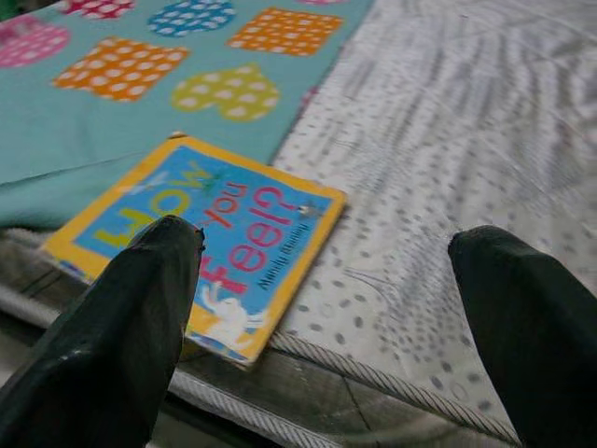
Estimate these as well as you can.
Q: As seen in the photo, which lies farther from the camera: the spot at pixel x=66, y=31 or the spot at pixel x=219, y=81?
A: The spot at pixel x=66, y=31.
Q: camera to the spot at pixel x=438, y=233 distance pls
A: Approx. 30.8 cm.
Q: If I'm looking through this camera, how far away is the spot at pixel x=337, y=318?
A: Approx. 26.2 cm.
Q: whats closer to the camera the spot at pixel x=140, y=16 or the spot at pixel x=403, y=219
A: The spot at pixel x=403, y=219.
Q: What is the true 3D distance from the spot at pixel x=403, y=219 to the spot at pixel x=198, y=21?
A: Approx. 46.5 cm.
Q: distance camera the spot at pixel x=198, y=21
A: Approx. 58.0 cm.
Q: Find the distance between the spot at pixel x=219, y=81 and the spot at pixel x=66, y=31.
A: Approx. 28.8 cm.
